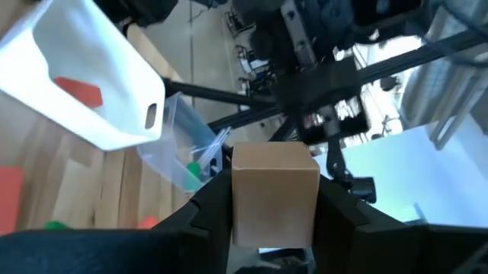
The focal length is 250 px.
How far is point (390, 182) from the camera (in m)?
3.110
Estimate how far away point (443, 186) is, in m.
2.909
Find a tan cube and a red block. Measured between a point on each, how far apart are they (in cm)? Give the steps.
Tan cube: at (275, 167), depth ≈ 8.4 cm
Red block: at (14, 171), depth ≈ 24.1 cm
Difference in the image plane ≈ 23.9 cm
Depth difference = 24.1 − 8.4 = 15.7 cm
Straight-line distance = √(difference in the image plane² + depth difference²) = √(23.9² + 15.7²) = 28.6 cm
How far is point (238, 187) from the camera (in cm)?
8.4
